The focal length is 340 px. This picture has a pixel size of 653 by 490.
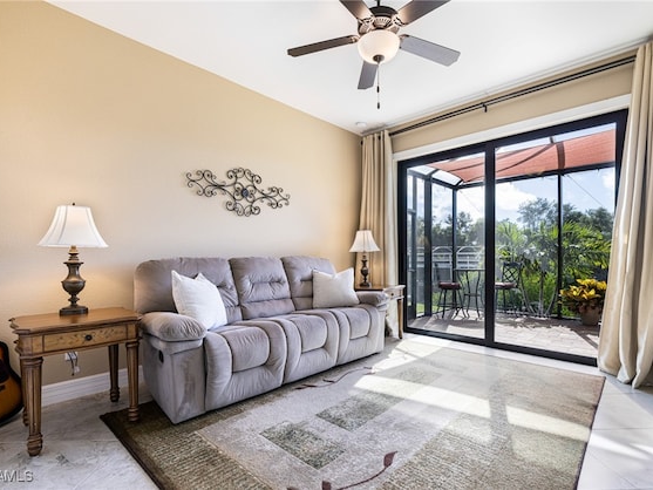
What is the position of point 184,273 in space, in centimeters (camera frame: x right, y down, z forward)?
(-112, 23, 268)

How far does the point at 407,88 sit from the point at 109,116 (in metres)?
2.72

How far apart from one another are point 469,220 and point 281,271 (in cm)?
230

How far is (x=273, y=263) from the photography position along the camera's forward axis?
331cm

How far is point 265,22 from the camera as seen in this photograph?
8.19 ft

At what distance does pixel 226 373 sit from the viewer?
2.10 m

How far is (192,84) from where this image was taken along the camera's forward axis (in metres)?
3.07

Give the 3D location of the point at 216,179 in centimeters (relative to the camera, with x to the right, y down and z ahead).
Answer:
(-105, -62, 323)

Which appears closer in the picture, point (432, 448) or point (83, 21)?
point (432, 448)

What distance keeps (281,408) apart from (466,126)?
348cm

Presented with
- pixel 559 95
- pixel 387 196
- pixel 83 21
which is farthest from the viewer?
pixel 387 196

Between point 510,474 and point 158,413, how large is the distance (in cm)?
201

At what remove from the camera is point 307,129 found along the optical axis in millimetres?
4126

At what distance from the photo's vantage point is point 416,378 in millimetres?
2748

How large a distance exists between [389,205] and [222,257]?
223 centimetres

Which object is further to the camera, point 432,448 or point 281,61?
point 281,61

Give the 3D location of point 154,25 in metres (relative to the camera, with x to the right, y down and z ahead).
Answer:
(-1.30, -1.67, 2.56)

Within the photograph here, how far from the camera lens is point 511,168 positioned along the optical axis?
3.68 metres

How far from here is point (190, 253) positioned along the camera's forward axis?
3059mm

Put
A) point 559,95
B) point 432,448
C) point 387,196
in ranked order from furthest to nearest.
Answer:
1. point 387,196
2. point 559,95
3. point 432,448

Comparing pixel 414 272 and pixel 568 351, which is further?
pixel 414 272

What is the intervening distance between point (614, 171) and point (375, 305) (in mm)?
2465

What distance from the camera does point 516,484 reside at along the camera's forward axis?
1470 mm
